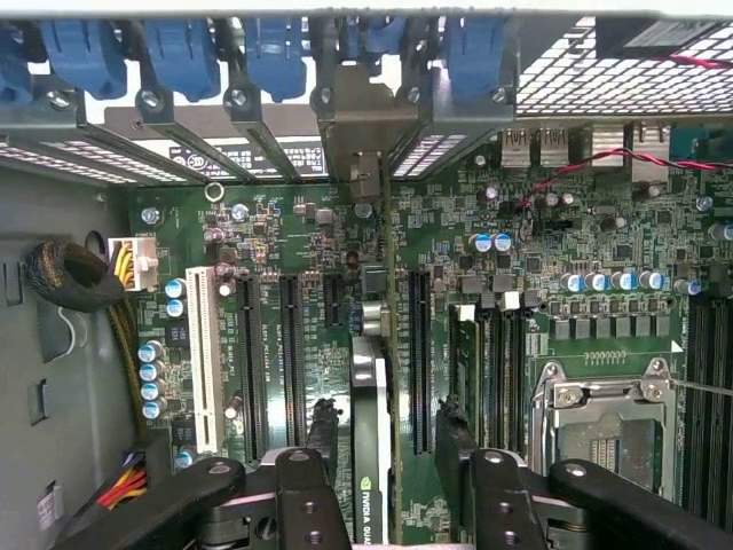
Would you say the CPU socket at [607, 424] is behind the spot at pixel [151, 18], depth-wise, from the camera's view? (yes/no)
Yes
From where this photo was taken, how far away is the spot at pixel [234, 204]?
Looks like 21.4 cm.
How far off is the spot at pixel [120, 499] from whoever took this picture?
Maybe 18.4 cm.
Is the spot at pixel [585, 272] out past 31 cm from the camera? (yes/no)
No
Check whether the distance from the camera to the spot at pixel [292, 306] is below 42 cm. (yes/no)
Yes
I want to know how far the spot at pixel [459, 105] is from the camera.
Depth: 10.8 cm.
